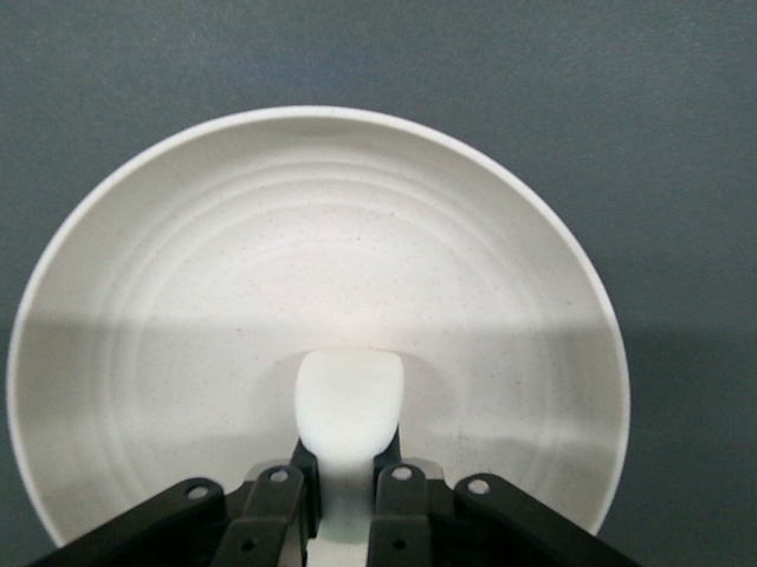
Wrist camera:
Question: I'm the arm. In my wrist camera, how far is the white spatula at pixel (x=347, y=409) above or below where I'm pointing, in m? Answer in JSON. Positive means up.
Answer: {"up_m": 0.029}

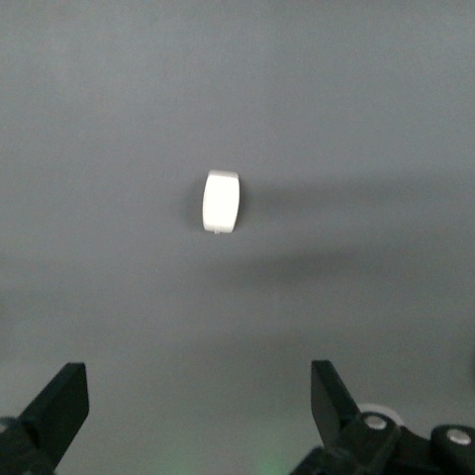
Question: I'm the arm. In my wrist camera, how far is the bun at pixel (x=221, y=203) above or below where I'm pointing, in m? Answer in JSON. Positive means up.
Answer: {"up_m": 0.081}

